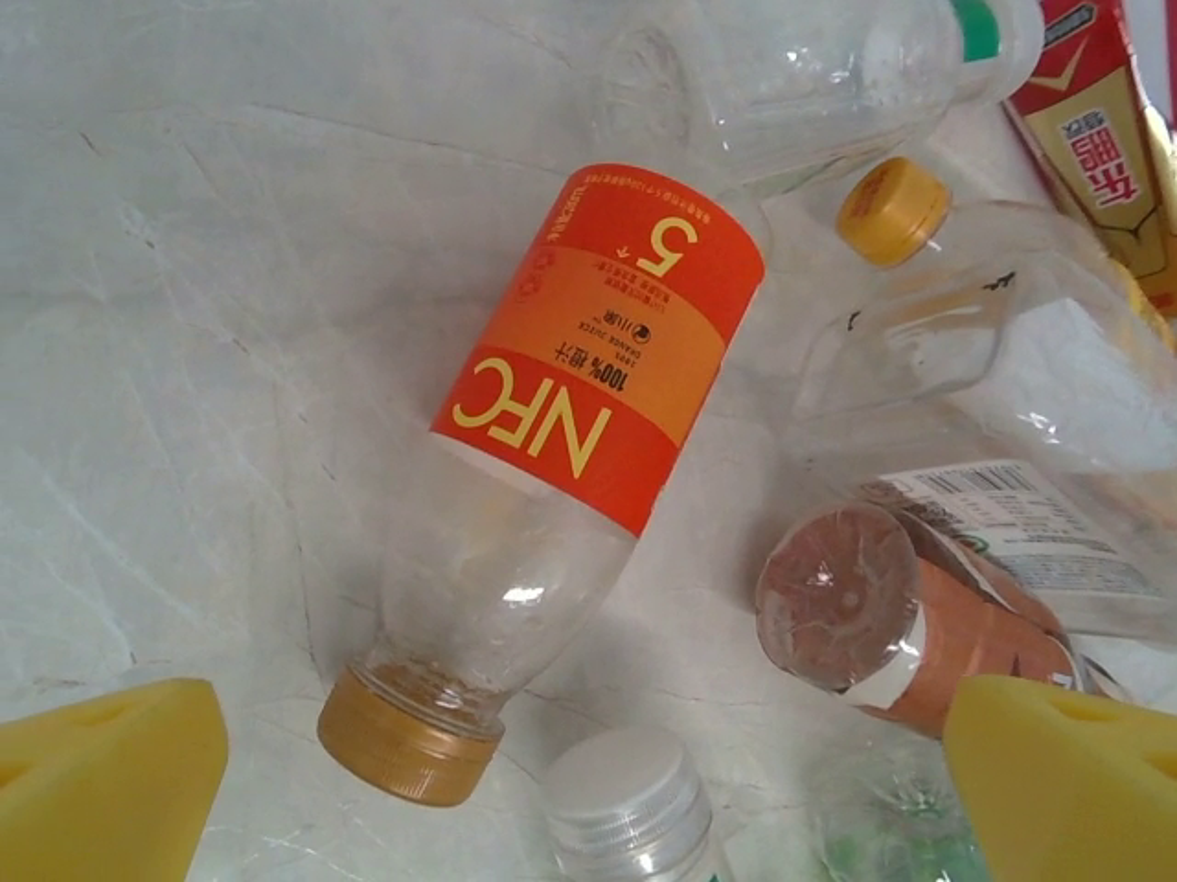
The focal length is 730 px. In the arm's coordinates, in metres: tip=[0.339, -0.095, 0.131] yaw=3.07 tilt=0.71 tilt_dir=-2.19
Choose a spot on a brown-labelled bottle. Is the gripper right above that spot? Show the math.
Brown-labelled bottle: pixel (920, 633)
Where the gripper would land: (446, 645)
Error right in the picture ≈ 0.111 m
Error up in the picture ≈ -0.001 m
Picture right, in the arm's axes = (cos(yaw), sin(yaw)) = (cos(3.07), sin(3.07)) = (-0.997, 0.072)
Picture up, in the arm's axes = (-sin(yaw), cos(yaw)) = (-0.072, -0.997)
Move = error right × picture right + error up × picture up = 0.111 × (-0.997, 0.072) + (-0.001) × (-0.072, -0.997) = (-0.111, 0.009) m
New position = tip + move = (0.339, -0.095) + (-0.111, 0.009) = (0.228, -0.086) m
Length of the move = √((-0.111)² + 0.009²) = 0.111 m
Lined up (within 0.02 m)? 0.111 ≥ 0.02, so no
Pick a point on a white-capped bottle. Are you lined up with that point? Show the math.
White-capped bottle: pixel (626, 818)
Where the gripper would land: (446, 645)
Error right in the picture ≈ 0.041 m
Error up in the picture ≈ -0.041 m
Picture right, in the arm's axes = (cos(yaw), sin(yaw)) = (cos(3.07), sin(3.07)) = (-0.997, 0.072)
Picture up, in the arm's axes = (-sin(yaw), cos(yaw)) = (-0.072, -0.997)
Move = error right × picture right + error up × picture up = 0.041 × (-0.997, 0.072) + (-0.041) × (-0.072, -0.997) = (-0.038, 0.044) m
New position = tip + move = (0.339, -0.095) + (-0.038, 0.044) = (0.301, -0.051) m
Length of the move = √((-0.038)² + 0.044²) = 0.058 m
Lined up (within 0.02 m)? 0.058 ≥ 0.02, so no
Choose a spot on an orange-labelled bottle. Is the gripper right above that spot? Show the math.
Orange-labelled bottle: pixel (598, 377)
Where the gripper would land: (446, 645)
Error right in the picture ≈ 0.027 m
Error up in the picture ≈ 0.057 m
Picture right, in the arm's axes = (cos(yaw), sin(yaw)) = (cos(3.07), sin(3.07)) = (-0.997, 0.072)
Picture up, in the arm's axes = (-sin(yaw), cos(yaw)) = (-0.072, -0.997)
Move = error right × picture right + error up × picture up = 0.027 × (-0.997, 0.072) + 0.057 × (-0.072, -0.997) = (-0.031, -0.055) m
New position = tip + move = (0.339, -0.095) + (-0.031, -0.055) = (0.308, -0.150) m
Length of the move = √((-0.031)² + (-0.055)²) = 0.063 m
Lined up (within 0.02 m)? 0.063 ≥ 0.02, so no
